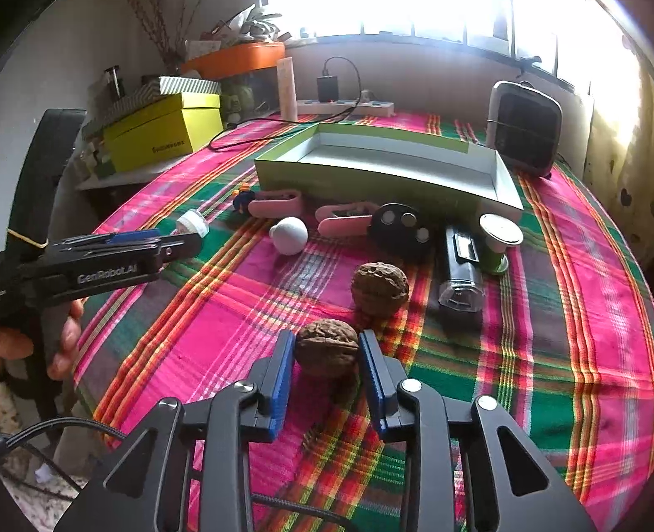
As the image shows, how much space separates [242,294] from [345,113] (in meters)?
0.50

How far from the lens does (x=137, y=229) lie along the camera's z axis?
9.28 inches

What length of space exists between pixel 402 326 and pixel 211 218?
19.6 cm

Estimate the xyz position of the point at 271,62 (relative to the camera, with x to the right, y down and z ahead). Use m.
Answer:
(-0.141, -0.530, 0.499)

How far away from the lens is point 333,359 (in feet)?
0.34

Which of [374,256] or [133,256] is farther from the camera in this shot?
[374,256]

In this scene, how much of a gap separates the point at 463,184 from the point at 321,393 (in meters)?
0.25

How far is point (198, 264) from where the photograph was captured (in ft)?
0.59

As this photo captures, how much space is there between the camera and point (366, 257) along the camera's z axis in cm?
17.3

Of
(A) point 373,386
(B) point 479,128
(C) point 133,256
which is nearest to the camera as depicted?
(A) point 373,386

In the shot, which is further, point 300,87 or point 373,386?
point 300,87

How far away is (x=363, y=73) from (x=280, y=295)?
0.68m

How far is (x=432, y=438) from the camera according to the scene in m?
0.05

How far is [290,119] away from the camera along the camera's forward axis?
45.9 cm

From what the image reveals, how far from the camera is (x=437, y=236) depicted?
0.560ft

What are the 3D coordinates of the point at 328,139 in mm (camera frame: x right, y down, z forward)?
(2, -177, 327)

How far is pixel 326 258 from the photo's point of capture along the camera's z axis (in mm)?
175

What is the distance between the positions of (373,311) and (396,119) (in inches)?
18.83

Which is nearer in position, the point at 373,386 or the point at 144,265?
the point at 373,386

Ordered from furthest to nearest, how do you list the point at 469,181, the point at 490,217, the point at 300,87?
the point at 300,87
the point at 469,181
the point at 490,217

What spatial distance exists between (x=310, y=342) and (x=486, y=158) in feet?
0.98

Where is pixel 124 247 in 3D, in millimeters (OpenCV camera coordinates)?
(-109, -11, 105)

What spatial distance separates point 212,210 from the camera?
0.779 feet
